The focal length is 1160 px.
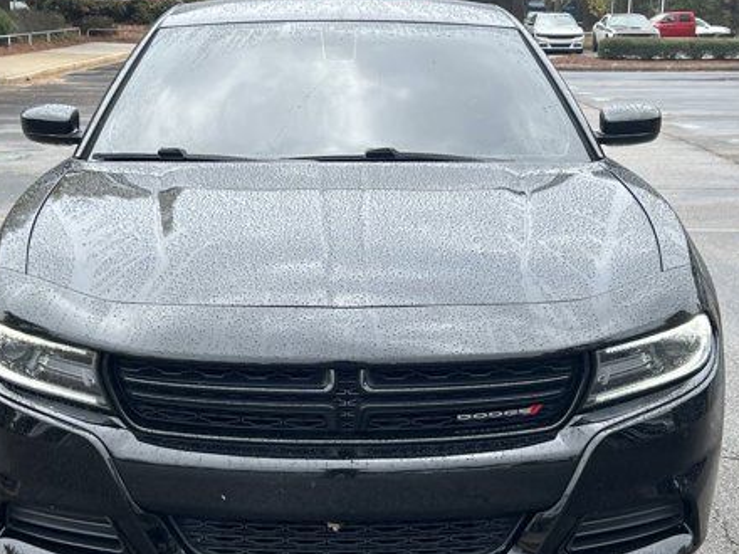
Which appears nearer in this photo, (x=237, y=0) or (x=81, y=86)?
(x=237, y=0)

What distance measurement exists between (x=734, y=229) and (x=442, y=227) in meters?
6.37

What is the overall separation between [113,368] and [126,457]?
202mm

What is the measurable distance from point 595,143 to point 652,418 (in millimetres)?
1549

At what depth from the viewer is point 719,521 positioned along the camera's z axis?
358 centimetres

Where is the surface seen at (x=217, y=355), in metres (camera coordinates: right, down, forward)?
(-0.32, 0.17, 2.46)

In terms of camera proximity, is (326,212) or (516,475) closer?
(516,475)

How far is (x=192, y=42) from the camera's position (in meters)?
4.36

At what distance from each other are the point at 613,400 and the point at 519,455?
0.27m

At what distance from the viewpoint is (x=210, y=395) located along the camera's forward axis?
2.50 metres

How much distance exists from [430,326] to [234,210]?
81 cm

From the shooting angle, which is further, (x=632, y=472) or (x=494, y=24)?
(x=494, y=24)

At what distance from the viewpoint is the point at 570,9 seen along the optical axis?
231 feet

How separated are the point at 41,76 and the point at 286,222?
25628 millimetres

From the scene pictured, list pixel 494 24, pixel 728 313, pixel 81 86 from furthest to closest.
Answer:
pixel 81 86, pixel 728 313, pixel 494 24

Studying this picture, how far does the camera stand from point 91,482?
2502 millimetres

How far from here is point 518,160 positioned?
12.3 ft

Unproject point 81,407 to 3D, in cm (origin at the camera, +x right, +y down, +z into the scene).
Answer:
(-64, 29, 255)

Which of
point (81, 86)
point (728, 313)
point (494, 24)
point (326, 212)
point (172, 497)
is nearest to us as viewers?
point (172, 497)

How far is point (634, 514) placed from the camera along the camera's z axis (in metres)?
2.63

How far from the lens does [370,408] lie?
2.48 meters

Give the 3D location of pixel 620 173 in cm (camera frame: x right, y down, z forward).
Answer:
(79, -32, 368)

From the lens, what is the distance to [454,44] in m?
4.35
